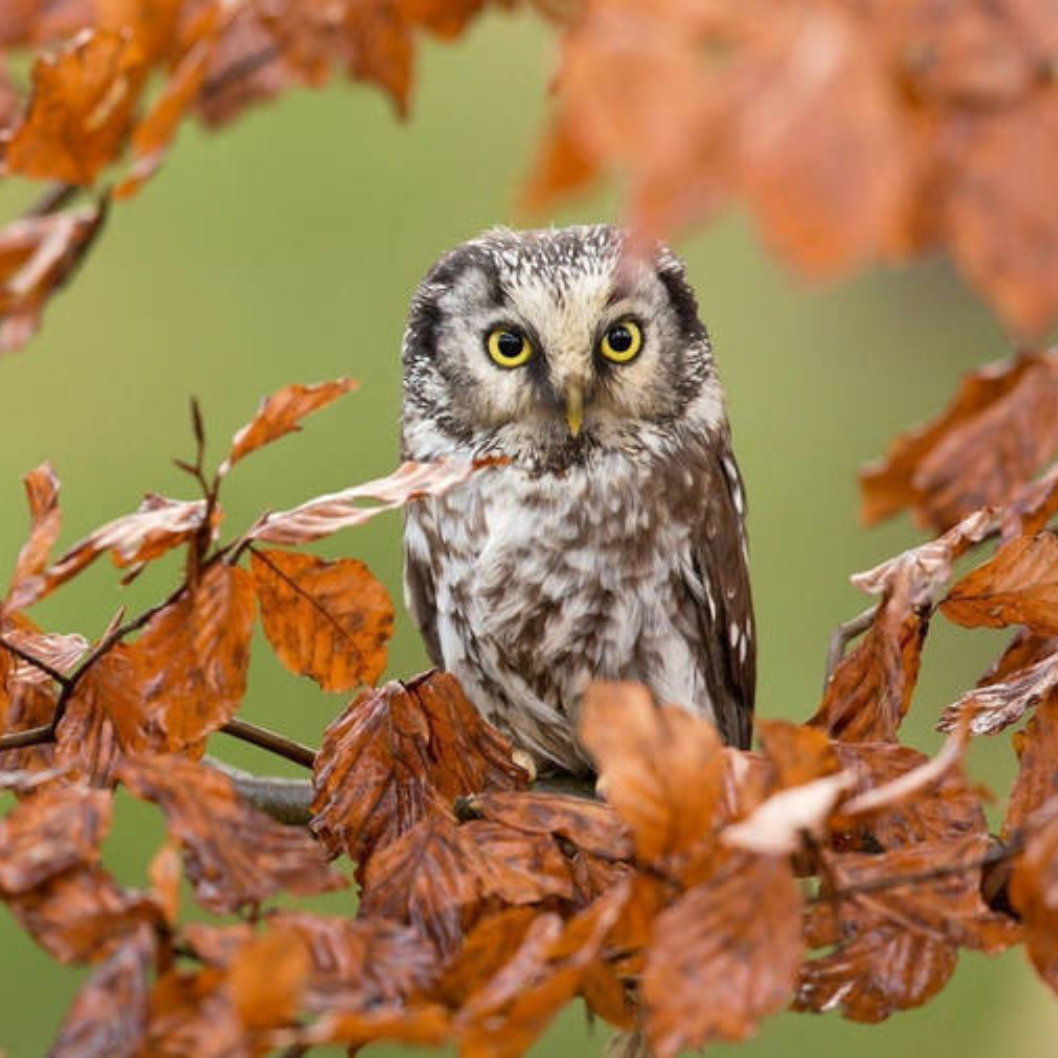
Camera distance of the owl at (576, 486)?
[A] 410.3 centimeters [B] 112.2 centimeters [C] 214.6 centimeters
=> [B]
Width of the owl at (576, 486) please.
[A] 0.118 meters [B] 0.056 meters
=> [A]
